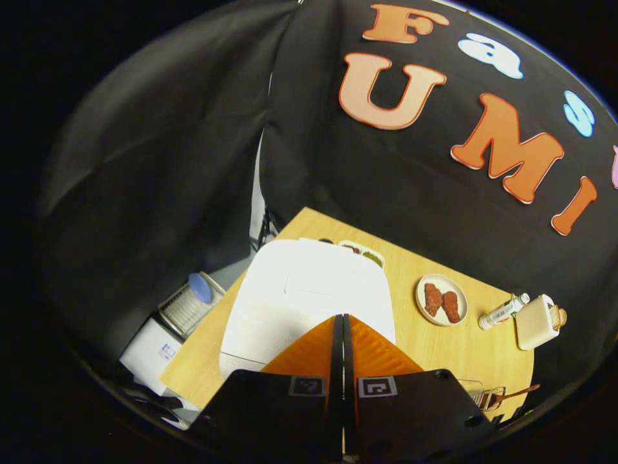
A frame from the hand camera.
[request] What depth does the camera see point column 364, row 247 at?
Options: 65 cm | 21 cm | 113 cm | 37 cm
[reply] 65 cm
[request] Which is closest to the camera between point column 469, row 205 and point column 381, row 360?
Options: point column 381, row 360 | point column 469, row 205
[reply] point column 381, row 360
[request] Along the viewing direction, how far away is point column 441, row 202?
Options: 19 cm | 11 cm | 33 cm | 59 cm
[reply] 59 cm
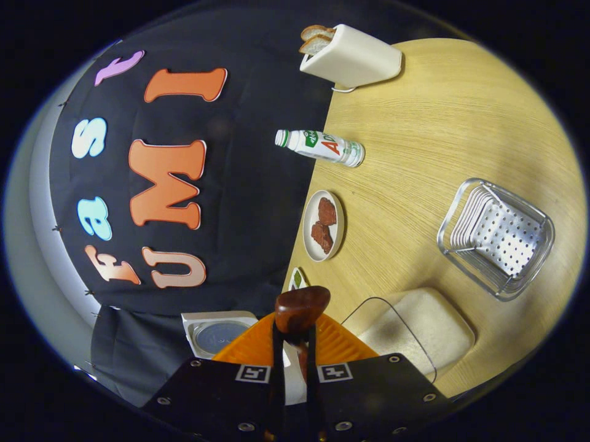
[request] What depth does the camera see point column 421, row 252 at?
Options: 25 cm | 118 cm | 55 cm
[reply] 25 cm
[request] Which is closest to the camera between point column 293, row 330 and point column 252, row 124?
Options: point column 252, row 124 | point column 293, row 330
[reply] point column 293, row 330
[request] Along the viewing direction, how far away is point column 265, row 361?
Options: 14 cm | 7 cm
[reply] 7 cm
